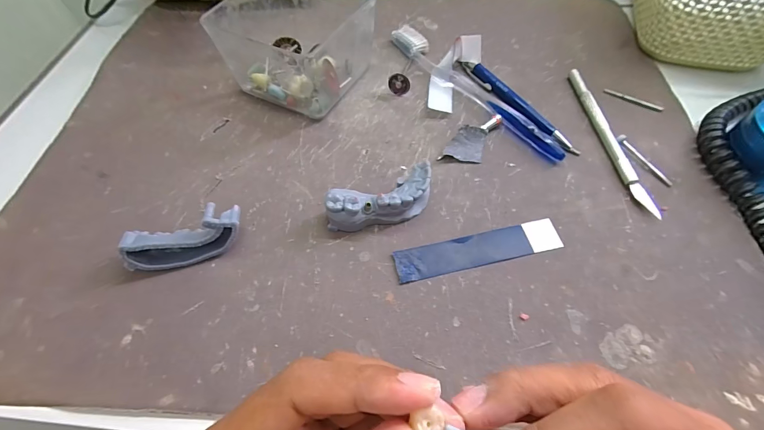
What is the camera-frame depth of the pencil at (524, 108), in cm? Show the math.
Opposite edges: (464, 60), (577, 155)
True span parallel to the image plane: about 11.6 cm
Span in pixels = sqrt((577 - 464)^2 + (155 - 60)^2) = 148 px
Focal length: about 350 px
Distance from the camera = focal length * true span / span in pixels = 350 * 11.6 / 148 = 27.4 cm
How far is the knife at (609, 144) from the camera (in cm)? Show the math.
Opposite edges: (571, 69), (657, 219)
True span parallel to the image plane: about 12.7 cm
Span in pixels = sqrt((657 - 571)^2 + (219 - 69)^2) = 173 px
Distance from the camera = focal length * true span / span in pixels = 350 * 12.7 / 173 = 25.7 cm
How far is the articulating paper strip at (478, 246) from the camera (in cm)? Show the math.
Opposite edges: (396, 268), (556, 232)
True span parallel to the image plane: about 10.1 cm
Span in pixels = sqrt((556 - 396)^2 + (268 - 232)^2) = 164 px
Distance from the camera = focal length * true span / span in pixels = 350 * 10.1 / 164 = 21.6 cm
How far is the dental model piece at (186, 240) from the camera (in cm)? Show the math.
Opposite edges: (121, 257), (240, 214)
True span parallel to the image plane: about 7.6 cm
Span in pixels = sqrt((240 - 121)^2 + (257 - 214)^2) = 127 px
Distance from the camera = focal length * true span / span in pixels = 350 * 7.6 / 127 = 20.9 cm
